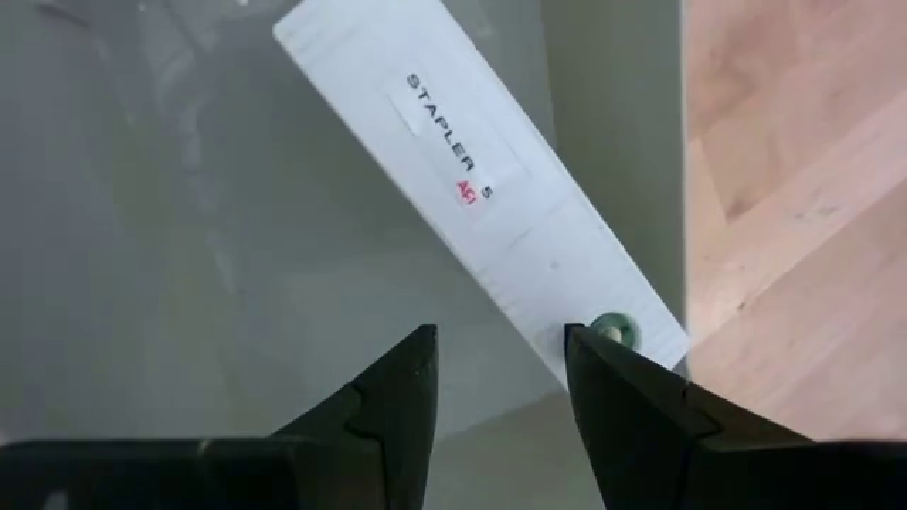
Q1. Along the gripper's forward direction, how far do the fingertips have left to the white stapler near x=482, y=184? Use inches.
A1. approximately 0.3 inches

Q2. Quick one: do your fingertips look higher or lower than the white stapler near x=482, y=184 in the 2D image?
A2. lower

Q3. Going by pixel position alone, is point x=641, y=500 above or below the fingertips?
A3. below

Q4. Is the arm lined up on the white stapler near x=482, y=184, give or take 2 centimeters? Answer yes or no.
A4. no

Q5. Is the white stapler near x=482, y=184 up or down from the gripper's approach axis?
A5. up

